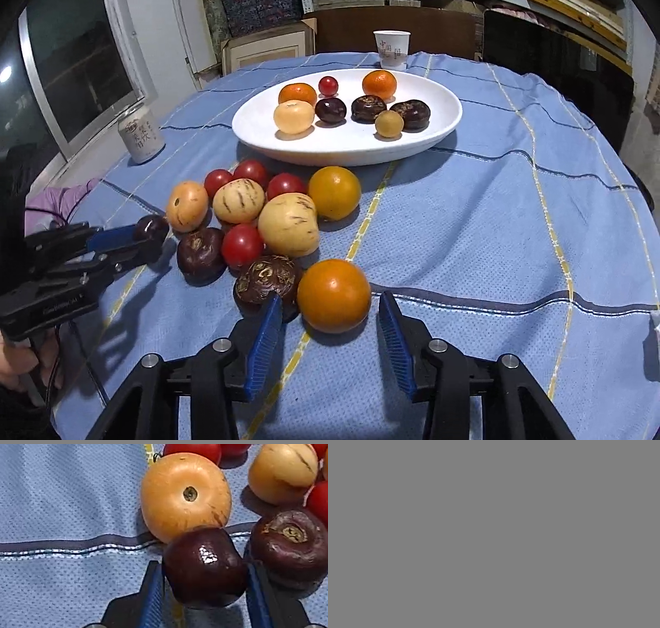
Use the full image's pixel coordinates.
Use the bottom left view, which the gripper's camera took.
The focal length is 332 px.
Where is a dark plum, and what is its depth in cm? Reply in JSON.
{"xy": [204, 565], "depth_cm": 11.2}
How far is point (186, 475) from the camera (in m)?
0.15
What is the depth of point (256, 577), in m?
0.11
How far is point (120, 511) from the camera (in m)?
0.17
